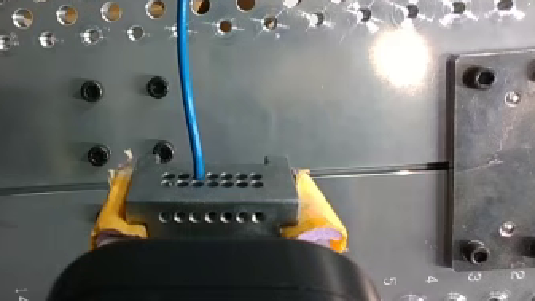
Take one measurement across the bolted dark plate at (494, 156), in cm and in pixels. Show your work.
Physical size ≈ 9.9 cm
Edges: (495, 53), (495, 268)
Apparent size = 268 − 53 = 215 px
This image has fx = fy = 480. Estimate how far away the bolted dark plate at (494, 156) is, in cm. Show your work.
Distance = focal length × physical size / apparent size = 480 × 9.9 / 215 = 22.1 cm
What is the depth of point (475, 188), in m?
0.217
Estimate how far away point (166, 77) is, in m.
0.218
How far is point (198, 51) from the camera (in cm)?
21.5
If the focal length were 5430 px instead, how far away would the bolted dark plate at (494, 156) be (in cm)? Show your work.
Distance = focal length × physical size / apparent size = 5430 × 9.9 / 215 = 250.0 cm
